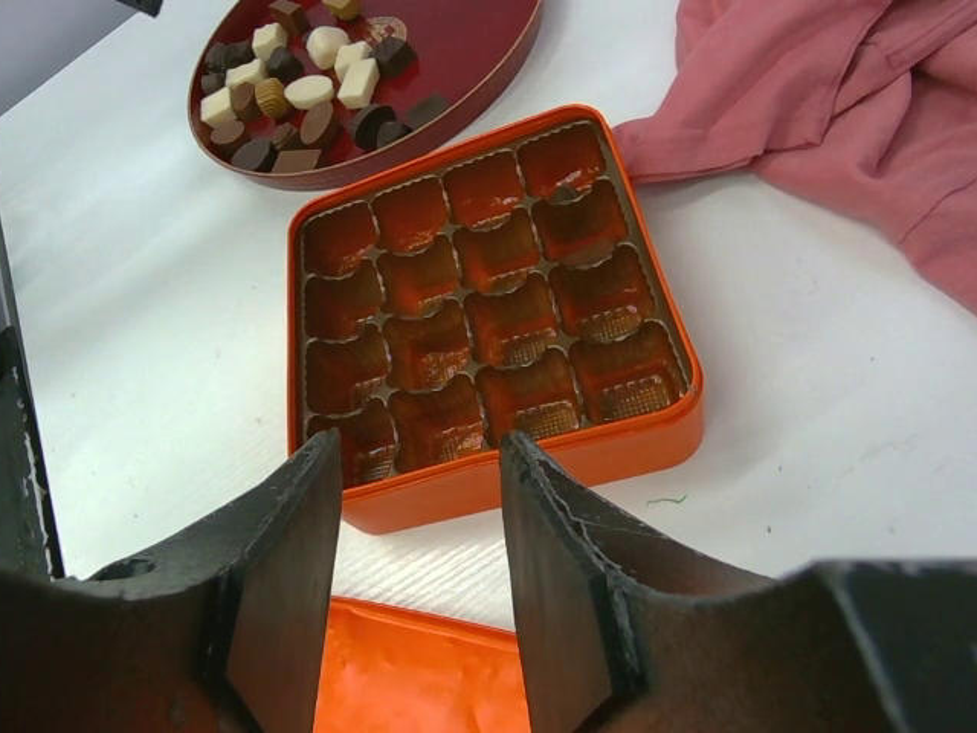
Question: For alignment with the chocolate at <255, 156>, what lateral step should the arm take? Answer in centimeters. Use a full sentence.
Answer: Measured sideways from the fingers, the position of the chocolate at <255, 156> is 12.2 centimetres left.

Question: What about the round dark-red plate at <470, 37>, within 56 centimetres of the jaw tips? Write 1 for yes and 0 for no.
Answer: 1

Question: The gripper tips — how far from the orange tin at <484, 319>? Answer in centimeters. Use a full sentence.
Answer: Measured at the fingertips, my distance to the orange tin at <484, 319> is 19.9 centimetres.

